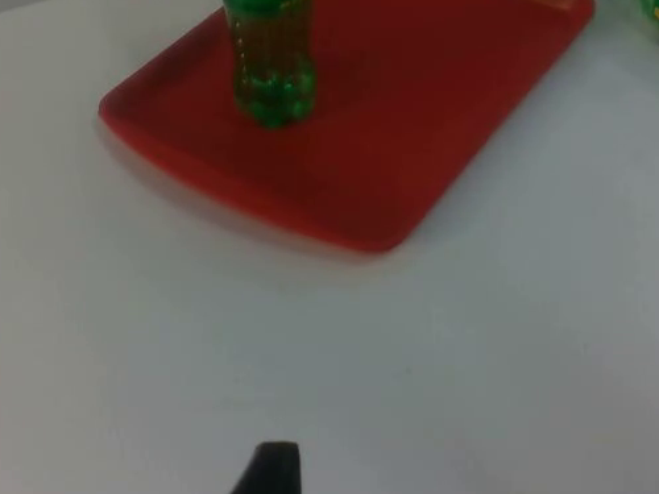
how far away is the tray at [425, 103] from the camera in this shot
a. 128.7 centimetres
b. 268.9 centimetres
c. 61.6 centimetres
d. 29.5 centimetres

c

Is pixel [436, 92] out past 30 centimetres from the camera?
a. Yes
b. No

a

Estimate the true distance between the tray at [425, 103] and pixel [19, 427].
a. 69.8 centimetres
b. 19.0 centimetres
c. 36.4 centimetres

c

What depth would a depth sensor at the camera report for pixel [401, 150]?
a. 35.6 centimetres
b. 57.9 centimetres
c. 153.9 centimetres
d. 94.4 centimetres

b

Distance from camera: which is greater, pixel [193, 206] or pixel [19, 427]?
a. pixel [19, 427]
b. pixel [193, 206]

b

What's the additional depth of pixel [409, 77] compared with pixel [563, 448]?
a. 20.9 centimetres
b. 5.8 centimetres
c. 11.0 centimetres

a

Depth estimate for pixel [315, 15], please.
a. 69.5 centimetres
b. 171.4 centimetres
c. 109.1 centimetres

a

